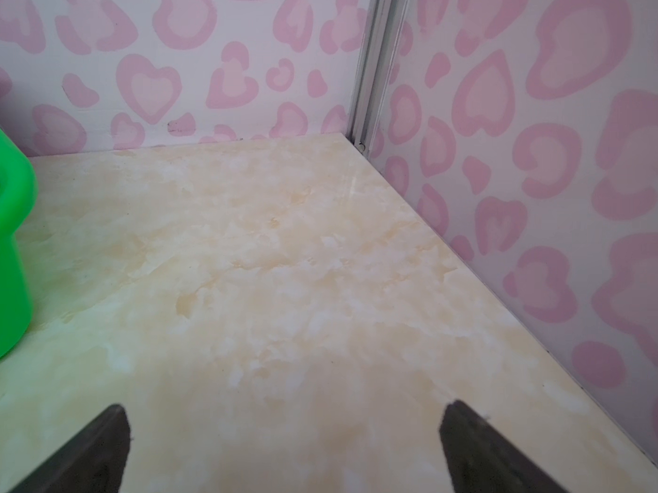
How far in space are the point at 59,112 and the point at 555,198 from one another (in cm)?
51.9

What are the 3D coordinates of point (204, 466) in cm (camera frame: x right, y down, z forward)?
(-6.4, 10.4, 15.3)

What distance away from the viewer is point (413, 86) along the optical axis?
0.41 meters

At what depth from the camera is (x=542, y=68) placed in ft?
0.94

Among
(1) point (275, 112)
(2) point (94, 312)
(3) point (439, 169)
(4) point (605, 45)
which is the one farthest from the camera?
(1) point (275, 112)

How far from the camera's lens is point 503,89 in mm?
317

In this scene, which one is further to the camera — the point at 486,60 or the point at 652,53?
the point at 486,60

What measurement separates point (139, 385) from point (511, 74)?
1.237ft

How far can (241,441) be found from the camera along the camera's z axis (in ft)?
0.54

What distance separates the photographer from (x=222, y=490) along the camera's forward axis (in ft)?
0.49

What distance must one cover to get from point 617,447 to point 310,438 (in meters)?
0.17

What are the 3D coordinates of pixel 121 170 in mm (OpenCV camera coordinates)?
(-231, -79, 319)

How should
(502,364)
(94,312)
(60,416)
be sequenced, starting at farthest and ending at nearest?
(502,364) > (94,312) > (60,416)

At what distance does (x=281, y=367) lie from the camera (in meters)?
0.20

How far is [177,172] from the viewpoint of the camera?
333 millimetres

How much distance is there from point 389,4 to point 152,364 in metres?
0.45

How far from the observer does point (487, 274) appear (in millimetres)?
359

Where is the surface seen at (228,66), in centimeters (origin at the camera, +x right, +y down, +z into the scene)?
(-12.9, -21.4, 38.3)

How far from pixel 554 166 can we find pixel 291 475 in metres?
0.30

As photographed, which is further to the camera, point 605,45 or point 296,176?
point 296,176

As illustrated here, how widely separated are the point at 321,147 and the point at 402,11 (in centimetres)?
18.0

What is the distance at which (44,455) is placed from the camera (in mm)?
140
